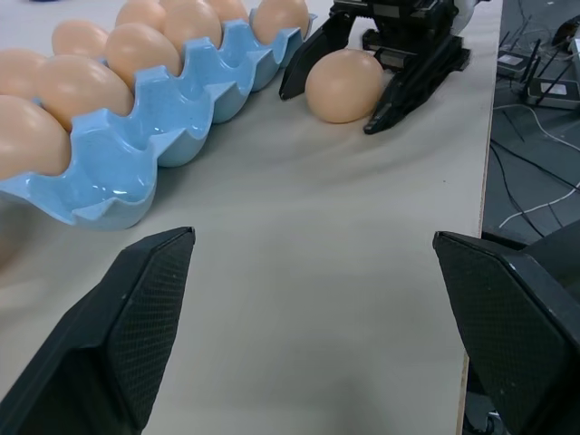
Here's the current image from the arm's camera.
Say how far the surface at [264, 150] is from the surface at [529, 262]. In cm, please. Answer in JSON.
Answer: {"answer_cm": 15.2}
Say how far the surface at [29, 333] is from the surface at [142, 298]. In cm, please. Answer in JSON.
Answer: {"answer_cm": 9.8}
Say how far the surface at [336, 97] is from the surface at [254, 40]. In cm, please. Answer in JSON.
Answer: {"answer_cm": 8.4}
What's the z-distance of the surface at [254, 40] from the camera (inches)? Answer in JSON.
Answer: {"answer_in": 9.7}
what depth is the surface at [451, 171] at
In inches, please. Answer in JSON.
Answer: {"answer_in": 6.9}
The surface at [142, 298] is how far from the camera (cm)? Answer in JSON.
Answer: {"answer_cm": 6.7}
